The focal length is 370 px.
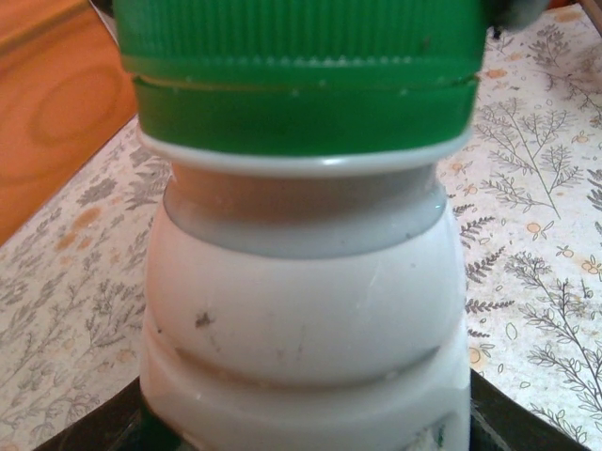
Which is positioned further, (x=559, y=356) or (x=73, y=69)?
(x=73, y=69)

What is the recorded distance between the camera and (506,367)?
0.195m

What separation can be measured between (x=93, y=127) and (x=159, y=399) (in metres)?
0.735

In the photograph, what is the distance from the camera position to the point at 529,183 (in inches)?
10.96

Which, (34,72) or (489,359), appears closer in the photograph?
(489,359)

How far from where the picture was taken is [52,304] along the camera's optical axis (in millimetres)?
362

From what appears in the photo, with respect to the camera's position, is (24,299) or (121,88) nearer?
(24,299)

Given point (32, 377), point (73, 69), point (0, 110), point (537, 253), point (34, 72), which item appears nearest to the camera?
point (537, 253)

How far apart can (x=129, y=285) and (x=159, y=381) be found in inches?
12.42

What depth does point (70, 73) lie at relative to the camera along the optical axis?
628 mm

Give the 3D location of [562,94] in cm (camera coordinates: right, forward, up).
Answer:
(24.6, 34.1, 12.2)

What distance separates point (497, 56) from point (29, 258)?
0.608 metres

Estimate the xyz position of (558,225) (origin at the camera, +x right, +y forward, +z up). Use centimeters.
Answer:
(17.3, 24.5, -0.1)

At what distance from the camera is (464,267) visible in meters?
0.238

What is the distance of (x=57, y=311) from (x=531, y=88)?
1.688 ft

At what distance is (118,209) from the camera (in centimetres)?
45.7

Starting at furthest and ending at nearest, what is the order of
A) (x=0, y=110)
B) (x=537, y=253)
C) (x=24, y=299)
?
(x=0, y=110) → (x=24, y=299) → (x=537, y=253)

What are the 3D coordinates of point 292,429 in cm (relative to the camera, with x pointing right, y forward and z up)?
(-0.1, 5.6, -3.2)

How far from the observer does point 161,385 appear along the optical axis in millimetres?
63

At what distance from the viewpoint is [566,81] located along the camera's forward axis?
1.156ft

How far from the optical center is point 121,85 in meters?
0.723

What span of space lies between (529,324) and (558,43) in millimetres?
361

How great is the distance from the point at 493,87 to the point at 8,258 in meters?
0.606
